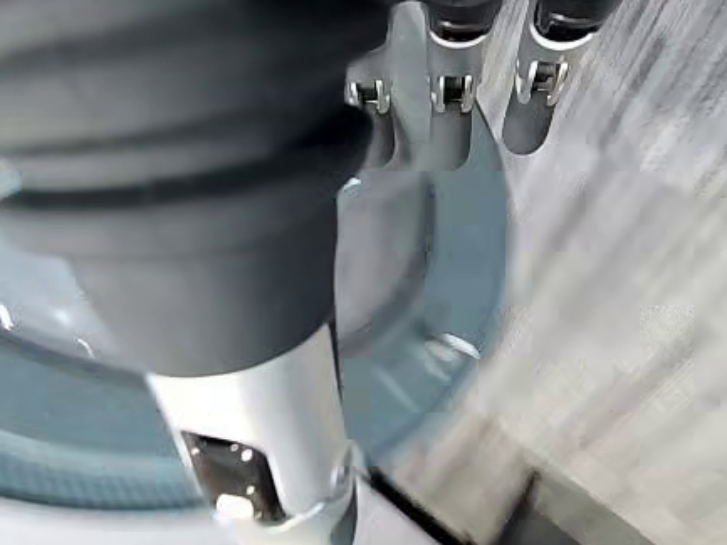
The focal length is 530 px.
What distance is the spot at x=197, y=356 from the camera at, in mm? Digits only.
75

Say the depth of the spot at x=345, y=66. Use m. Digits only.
0.069

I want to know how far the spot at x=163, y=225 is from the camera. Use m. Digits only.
0.064

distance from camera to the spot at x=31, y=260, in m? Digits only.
0.189

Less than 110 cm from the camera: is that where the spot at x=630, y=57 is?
Yes

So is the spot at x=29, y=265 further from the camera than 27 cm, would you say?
No

